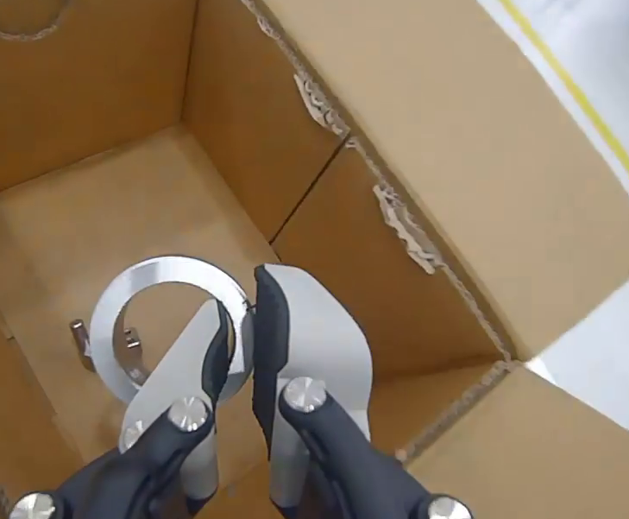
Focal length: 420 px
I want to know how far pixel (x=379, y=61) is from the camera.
9.8 in

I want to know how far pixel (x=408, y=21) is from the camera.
10.3 in

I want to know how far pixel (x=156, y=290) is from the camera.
12.5 in

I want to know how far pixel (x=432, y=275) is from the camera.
9.4 in

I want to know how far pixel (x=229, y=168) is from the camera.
14.1 in

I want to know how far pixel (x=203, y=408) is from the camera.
3.2 in

